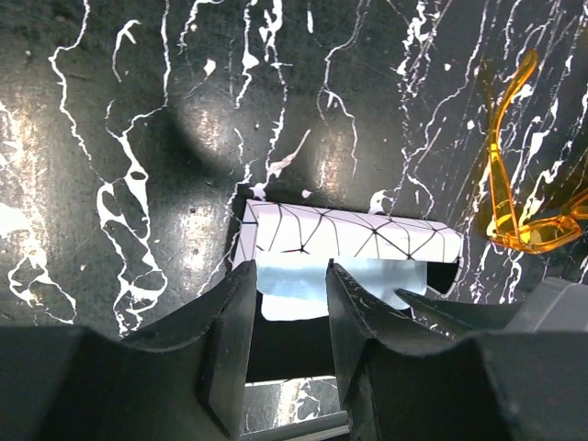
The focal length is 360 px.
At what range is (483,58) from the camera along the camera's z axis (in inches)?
9.58

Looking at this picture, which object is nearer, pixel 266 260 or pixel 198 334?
pixel 198 334

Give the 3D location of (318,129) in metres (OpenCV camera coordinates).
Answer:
(0.014, -0.056, 0.213)

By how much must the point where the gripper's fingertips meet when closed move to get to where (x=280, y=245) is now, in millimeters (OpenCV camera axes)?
(-6, -8, 42)

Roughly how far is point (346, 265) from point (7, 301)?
0.197 m

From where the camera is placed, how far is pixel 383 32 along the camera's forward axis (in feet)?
0.683

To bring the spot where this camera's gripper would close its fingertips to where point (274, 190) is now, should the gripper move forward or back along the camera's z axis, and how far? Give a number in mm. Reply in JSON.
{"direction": "forward", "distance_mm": 67}

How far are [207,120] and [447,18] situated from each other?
0.538 ft

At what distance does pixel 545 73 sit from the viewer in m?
0.271

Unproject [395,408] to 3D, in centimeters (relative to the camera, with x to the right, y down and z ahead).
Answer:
(1.7, 3.0, 5.9)

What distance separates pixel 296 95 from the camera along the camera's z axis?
201mm

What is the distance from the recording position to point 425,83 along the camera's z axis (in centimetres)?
23.2

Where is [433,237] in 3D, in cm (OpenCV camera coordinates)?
(9.4, 0.9, 24.4)

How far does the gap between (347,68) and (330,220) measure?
89 millimetres

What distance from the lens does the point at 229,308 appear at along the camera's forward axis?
0.093 meters

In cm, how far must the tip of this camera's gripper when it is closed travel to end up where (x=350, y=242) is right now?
7.3

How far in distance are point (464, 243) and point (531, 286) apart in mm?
132

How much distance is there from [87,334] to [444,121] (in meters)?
0.261

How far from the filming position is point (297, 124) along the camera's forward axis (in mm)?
207

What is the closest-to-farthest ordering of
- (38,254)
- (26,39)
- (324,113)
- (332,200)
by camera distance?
(26,39) → (38,254) → (324,113) → (332,200)

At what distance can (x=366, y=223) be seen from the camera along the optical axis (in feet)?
0.733

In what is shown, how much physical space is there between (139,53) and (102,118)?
0.113 feet

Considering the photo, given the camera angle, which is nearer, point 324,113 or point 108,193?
point 108,193

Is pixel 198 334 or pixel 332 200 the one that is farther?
pixel 332 200

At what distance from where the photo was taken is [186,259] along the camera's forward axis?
0.209 m

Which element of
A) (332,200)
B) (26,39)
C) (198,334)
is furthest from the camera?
(332,200)

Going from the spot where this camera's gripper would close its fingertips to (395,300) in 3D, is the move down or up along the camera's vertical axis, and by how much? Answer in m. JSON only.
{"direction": "down", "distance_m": 0.039}
